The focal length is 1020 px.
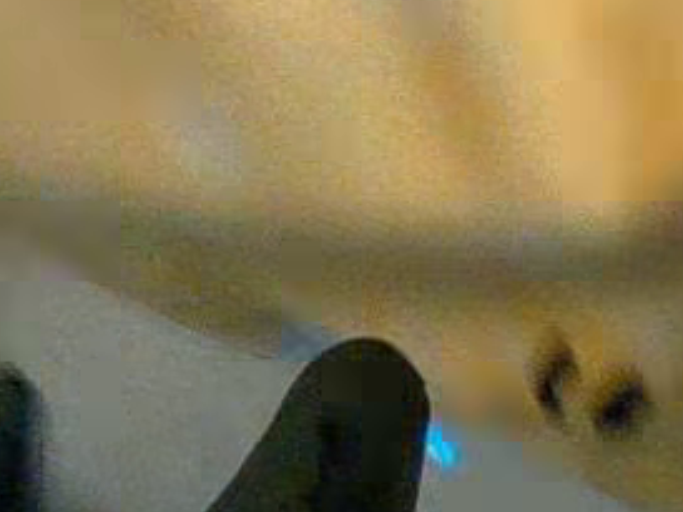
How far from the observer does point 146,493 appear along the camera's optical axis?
25.59 inches

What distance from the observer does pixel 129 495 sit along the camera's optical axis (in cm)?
65.2

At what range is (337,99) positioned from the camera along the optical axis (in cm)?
10.3

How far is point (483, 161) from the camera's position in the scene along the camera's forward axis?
0.098 meters

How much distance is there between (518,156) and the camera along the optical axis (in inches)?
3.78

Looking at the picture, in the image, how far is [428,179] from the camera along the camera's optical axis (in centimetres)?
10.3

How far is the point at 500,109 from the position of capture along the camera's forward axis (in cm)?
9.4

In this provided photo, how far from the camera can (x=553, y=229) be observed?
3.88 inches

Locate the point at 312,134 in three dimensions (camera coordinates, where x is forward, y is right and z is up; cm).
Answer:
(10.7, -0.3, 1.2)

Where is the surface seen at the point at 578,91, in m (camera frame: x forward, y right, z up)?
(0.091, 0.021, 0.015)

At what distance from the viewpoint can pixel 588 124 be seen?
91 mm
